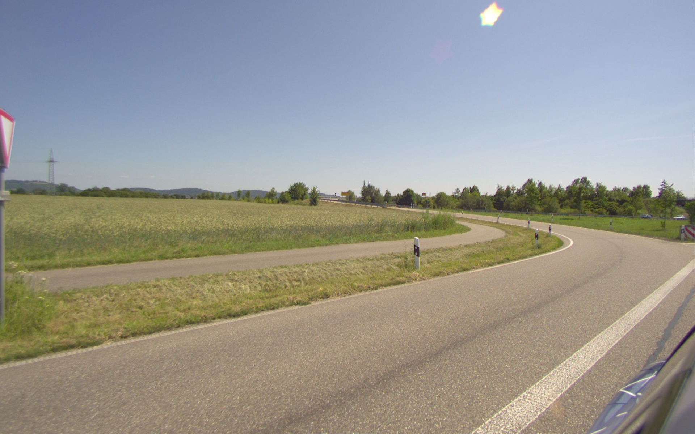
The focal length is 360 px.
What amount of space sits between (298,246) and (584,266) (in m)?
9.57

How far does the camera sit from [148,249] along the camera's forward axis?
1178 centimetres

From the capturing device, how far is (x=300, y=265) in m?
9.91

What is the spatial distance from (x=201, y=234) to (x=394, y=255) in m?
7.58

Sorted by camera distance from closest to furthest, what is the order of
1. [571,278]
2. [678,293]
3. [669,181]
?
[678,293], [571,278], [669,181]

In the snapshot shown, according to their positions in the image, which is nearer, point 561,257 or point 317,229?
point 561,257

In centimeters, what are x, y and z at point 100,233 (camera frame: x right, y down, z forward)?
(-770, 64, 1140)

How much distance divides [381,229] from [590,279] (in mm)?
12703

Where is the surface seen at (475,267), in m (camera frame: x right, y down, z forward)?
(3.82, 1.52, 10.34)

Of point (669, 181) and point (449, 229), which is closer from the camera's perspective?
point (449, 229)

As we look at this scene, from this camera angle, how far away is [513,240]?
21039 mm

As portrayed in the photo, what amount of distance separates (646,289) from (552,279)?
171 cm

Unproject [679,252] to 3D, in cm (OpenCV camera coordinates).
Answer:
(1359, 157, 1452)

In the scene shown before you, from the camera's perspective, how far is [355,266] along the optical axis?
10.6 metres

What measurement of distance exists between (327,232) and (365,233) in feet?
9.12

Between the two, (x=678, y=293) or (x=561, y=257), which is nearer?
(x=678, y=293)

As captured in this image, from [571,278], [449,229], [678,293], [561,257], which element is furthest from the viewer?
[449,229]

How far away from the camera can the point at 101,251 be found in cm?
1105

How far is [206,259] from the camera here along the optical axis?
11.0 metres

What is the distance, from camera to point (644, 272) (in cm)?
967

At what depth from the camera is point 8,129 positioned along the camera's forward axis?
5.11m

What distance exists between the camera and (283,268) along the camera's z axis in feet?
31.1

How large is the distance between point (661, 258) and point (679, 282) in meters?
5.96
